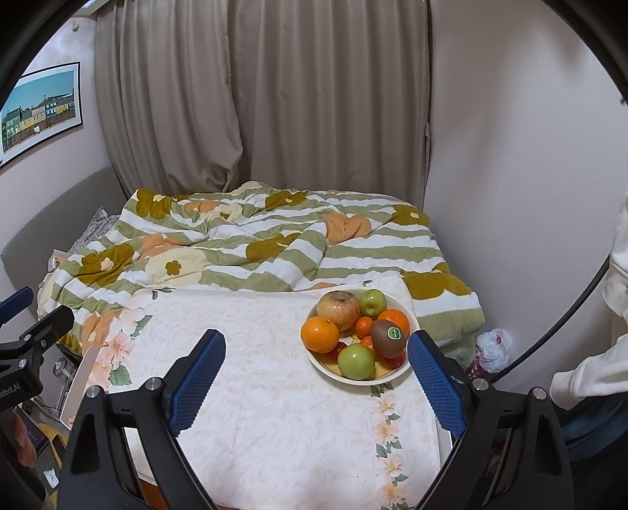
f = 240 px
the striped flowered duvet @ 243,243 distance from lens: 36 inches
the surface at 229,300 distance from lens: 19 inches
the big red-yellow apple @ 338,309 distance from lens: 15 inches
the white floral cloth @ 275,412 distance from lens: 12 inches
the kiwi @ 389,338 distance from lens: 13 inches
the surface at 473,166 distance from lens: 31 inches
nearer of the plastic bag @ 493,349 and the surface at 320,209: The plastic bag @ 493,349
